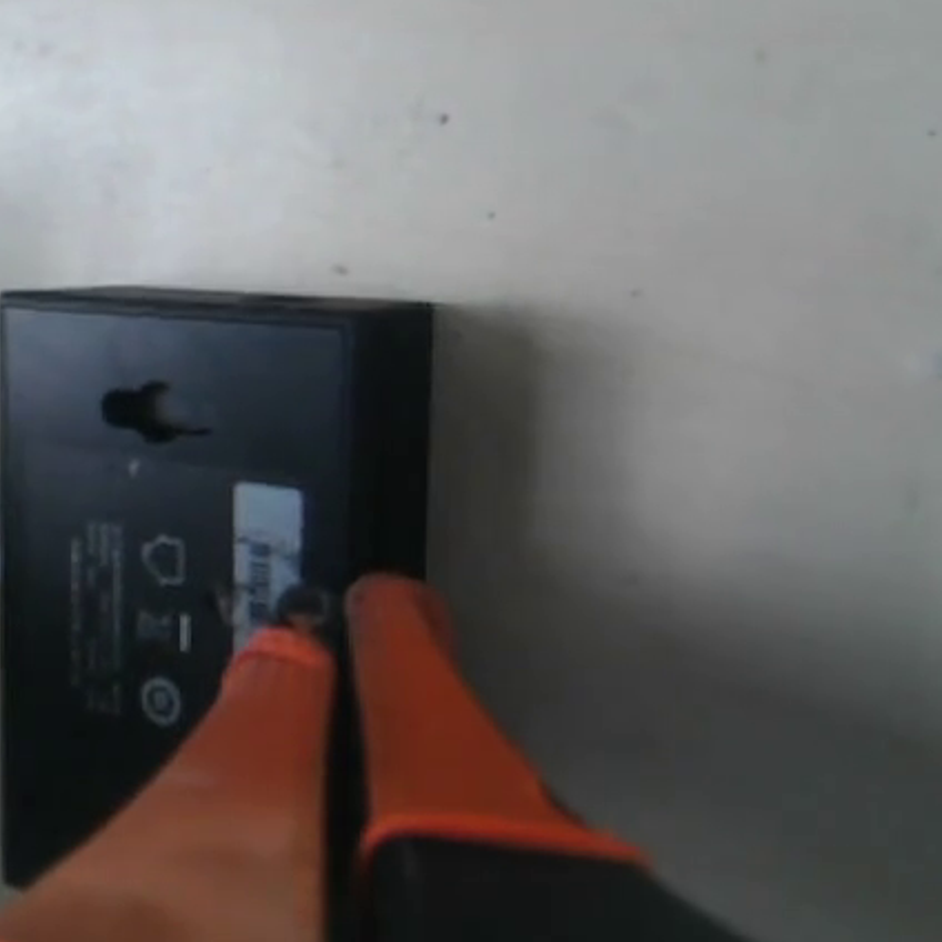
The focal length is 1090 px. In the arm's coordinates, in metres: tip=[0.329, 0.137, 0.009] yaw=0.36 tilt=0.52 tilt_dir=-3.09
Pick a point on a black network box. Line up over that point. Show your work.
Black network box: pixel (214, 452)
Going straight down, the gripper lands at: (439, 585)
Gap right in the image: about -0.016 m
Gap up in the image: about 0.022 m
Image right, in the arm's axes = (cos(yaw), sin(yaw)) = (cos(0.36), sin(0.36)) = (0.936, 0.352)
Image up, in the arm's axes = (-sin(yaw), cos(yaw)) = (-0.352, 0.936)
Move = gap right * image right + gap up * image up = -0.016 * (0.936, 0.352) + 0.022 * (-0.352, 0.936) = (-0.023, 0.015) m
Target = tip + move = (0.329, 0.137) + (-0.023, 0.015) = (0.306, 0.152) m
Distance to move = sqrt((-0.023)^2 + 0.015^2) = 0.027 m
Already lined up (within 0.02 m)? 0.027 >= 0.02, so no
